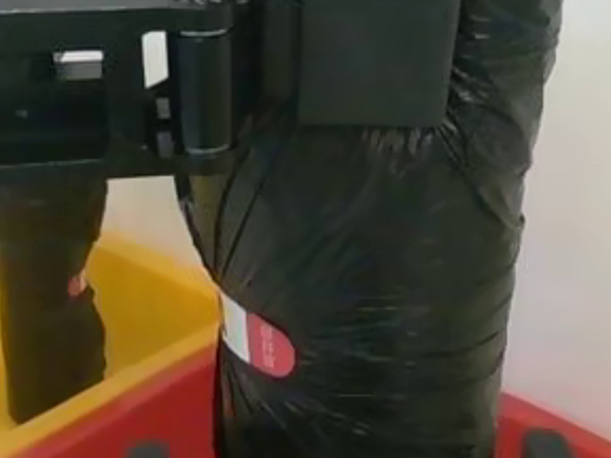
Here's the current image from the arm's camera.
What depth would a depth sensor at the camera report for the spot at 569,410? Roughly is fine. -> around 345 mm
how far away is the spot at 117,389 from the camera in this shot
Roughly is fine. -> around 328 mm
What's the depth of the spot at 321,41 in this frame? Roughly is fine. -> around 100 mm
